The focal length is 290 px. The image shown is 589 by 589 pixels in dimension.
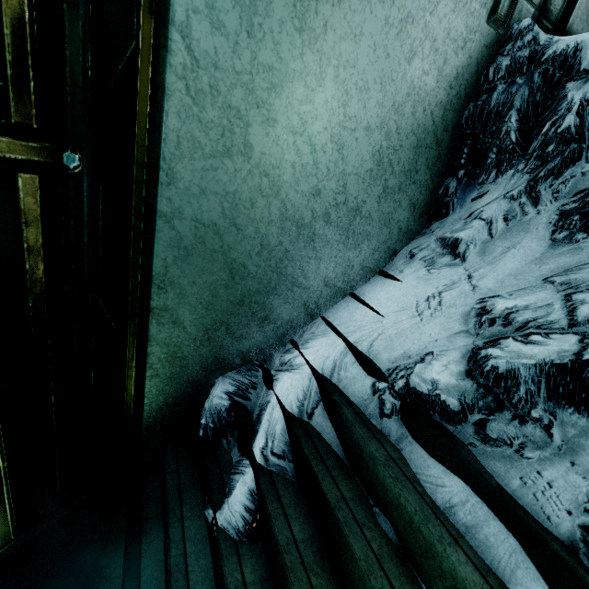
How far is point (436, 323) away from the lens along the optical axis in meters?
1.23

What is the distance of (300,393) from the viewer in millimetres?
1363

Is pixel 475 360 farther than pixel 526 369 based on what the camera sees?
Yes

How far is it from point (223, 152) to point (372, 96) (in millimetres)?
687

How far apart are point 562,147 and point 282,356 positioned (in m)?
1.50

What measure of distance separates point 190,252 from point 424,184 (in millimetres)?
1241

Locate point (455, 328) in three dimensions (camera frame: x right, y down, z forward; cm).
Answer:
(64, 13, 117)

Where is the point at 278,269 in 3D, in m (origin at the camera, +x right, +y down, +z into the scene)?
(-0.08, -0.12, 1.42)

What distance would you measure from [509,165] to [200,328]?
1605mm

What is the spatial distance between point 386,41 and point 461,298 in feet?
3.55

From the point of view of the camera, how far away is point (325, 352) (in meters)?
1.45

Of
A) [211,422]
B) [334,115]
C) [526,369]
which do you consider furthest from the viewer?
[211,422]

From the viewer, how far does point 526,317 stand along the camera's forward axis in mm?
969

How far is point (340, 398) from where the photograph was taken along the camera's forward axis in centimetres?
125

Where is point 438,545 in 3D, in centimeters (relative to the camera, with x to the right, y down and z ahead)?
(39, 67, 79)

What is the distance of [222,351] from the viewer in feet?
4.87

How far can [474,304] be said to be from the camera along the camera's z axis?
1.16 meters

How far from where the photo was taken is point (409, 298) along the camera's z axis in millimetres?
1403

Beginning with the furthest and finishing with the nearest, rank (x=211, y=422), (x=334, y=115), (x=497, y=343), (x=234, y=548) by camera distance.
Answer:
(x=211, y=422) > (x=334, y=115) > (x=234, y=548) > (x=497, y=343)

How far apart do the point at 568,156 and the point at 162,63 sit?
4.96ft

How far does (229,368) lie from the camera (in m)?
1.55

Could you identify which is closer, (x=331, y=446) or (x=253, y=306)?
(x=331, y=446)

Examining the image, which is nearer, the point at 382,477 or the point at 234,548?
the point at 382,477
